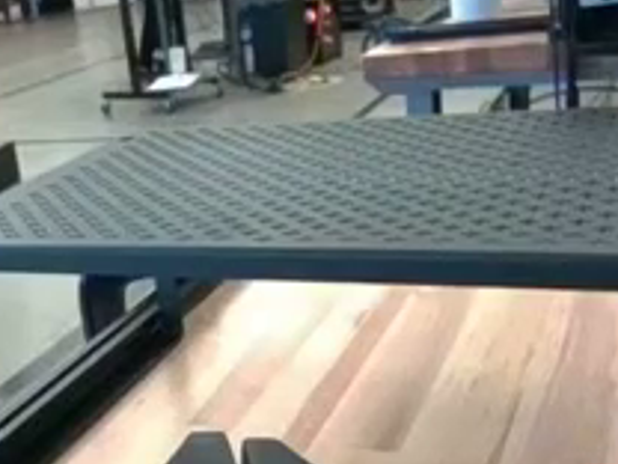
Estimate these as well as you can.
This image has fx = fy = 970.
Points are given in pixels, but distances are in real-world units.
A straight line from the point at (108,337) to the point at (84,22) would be one hundred fifty-seven inches long.
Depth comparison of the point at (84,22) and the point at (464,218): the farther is the point at (84,22).
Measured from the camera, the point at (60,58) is one hundred sixty-three inches away.
